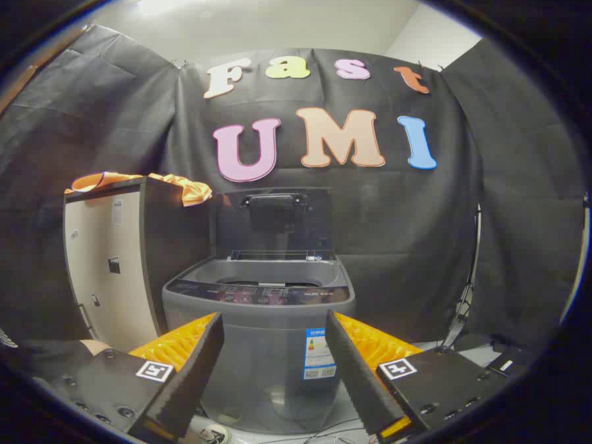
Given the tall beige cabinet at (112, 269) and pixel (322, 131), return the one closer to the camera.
It's the tall beige cabinet at (112, 269).
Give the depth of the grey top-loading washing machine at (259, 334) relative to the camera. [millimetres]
Estimated at 308 millimetres.
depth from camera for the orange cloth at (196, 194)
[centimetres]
48.9 centimetres, roughly.
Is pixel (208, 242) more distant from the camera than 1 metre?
No.
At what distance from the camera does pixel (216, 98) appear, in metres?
About 0.824 metres.
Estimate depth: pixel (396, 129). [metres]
It's roughly 0.786 metres from the lens.
